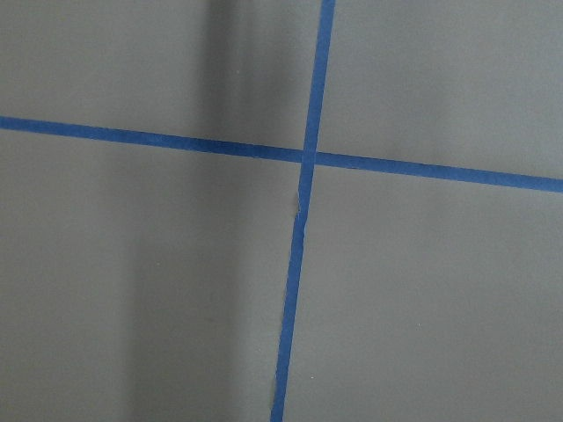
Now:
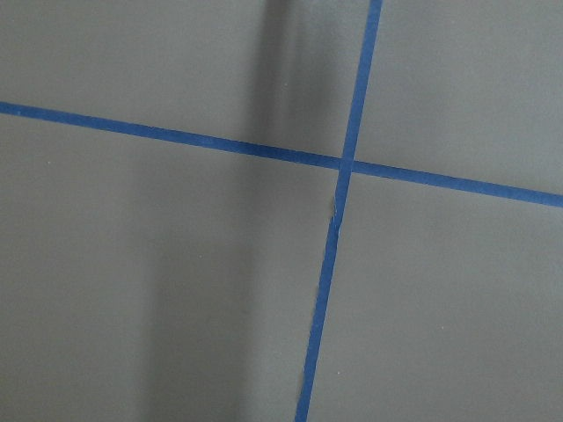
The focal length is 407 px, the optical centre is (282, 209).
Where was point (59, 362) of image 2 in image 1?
[20, 381]
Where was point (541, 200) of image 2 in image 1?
[521, 184]
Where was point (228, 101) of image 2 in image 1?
[176, 94]
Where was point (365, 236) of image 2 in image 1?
[333, 233]
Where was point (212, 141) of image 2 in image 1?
[162, 138]
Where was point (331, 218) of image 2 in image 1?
[295, 215]
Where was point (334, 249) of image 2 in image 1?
[301, 248]
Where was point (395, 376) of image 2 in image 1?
[372, 378]
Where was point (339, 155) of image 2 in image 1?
[301, 147]
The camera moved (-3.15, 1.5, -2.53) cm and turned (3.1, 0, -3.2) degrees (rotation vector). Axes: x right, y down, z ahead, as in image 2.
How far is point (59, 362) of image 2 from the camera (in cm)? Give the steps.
Match in image 1: (20, 381)
Lens distortion: small
With the camera's turn undone = (20, 381) rotated by (-3.1, 0, 3.2) degrees = (4, 392)
Parallax in x = 4 − 59 = -55 px
Pixels from centre = 4 − 282 = -278 px
Depth = (focal length × move right − pixels from centre × move ahead) / parallax = (407 × (-3.15) − (-278) × (-2.53)) / (-55) = (-1282.05 − 703.34) / (-55) = -1985.39 / (-55) = 36.1 cm
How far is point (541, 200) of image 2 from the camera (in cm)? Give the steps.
Match in image 1: (521, 184)
Lens distortion: small
With the camera's turn undone = (521, 184) rotated by (-3.1, 0, 3.2) degrees = (521, 219)
Parallax in x = 521 − 541 = -20 px
Pixels from centre = 521 − 282 = 239 px
Depth = (focal length × move right − pixels from centre × move ahead) / parallax = (407 × (-3.15) − 239 × (-2.53)) / (-20) = (-1282.05 − (-604.67)) / (-20) = -677.38 / (-20) = 33.9 cm
